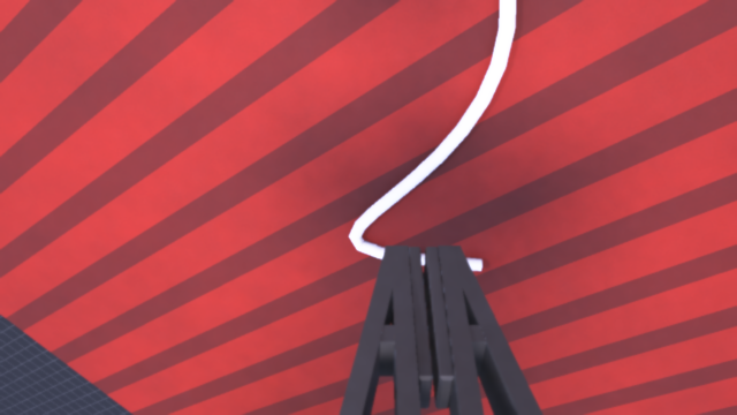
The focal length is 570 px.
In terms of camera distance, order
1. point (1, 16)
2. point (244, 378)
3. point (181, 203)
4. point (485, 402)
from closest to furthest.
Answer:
1. point (1, 16)
2. point (181, 203)
3. point (485, 402)
4. point (244, 378)

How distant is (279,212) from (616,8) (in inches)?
6.92

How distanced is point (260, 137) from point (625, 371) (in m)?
0.234

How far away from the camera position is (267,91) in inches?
9.92

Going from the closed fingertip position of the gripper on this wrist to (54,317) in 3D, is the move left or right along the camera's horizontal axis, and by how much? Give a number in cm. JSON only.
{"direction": "left", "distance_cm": 21.6}

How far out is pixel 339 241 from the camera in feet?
0.971

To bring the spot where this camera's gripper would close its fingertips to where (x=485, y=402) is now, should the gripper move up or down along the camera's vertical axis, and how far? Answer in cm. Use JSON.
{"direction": "down", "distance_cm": 11.0}

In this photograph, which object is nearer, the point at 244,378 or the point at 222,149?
the point at 222,149

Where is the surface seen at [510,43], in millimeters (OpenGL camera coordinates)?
(54, 63, -218)

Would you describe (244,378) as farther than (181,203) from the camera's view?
Yes

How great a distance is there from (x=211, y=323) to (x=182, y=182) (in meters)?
0.104

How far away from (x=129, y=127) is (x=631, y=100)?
0.225 m

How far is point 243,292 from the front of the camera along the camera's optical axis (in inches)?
13.01

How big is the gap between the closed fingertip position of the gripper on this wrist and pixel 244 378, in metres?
0.300

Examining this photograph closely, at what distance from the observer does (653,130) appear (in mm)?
233

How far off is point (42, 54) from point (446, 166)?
19.0 centimetres

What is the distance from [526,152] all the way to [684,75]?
0.215ft

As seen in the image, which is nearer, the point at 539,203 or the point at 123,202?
the point at 539,203

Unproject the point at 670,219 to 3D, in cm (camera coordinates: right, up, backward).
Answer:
(13.5, -0.5, -25.6)

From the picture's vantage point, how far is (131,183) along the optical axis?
0.296 metres

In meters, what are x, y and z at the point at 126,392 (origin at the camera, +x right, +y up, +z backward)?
(-0.175, -0.133, -0.413)

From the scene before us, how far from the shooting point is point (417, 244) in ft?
0.947

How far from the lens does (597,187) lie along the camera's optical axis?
0.829 ft

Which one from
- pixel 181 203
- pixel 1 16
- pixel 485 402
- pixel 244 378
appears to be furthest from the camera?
pixel 244 378

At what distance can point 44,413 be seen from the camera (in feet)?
5.459

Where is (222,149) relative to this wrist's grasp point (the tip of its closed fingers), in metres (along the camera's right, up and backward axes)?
(-0.080, 0.039, -0.161)

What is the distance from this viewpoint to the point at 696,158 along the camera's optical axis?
0.237 metres
